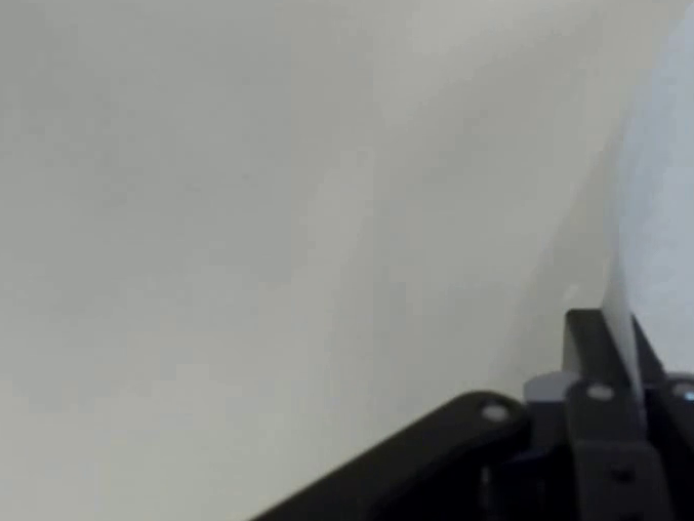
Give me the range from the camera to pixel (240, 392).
It's about 29.5 centimeters away.

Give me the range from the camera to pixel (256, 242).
It's about 25.9 centimeters away.

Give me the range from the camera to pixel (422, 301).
It's about 29.0 centimeters away.

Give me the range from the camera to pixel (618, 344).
It's about 14.1 centimeters away.

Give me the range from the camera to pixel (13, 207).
It's about 23.5 centimeters away.

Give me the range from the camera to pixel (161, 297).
It's about 26.3 centimeters away.

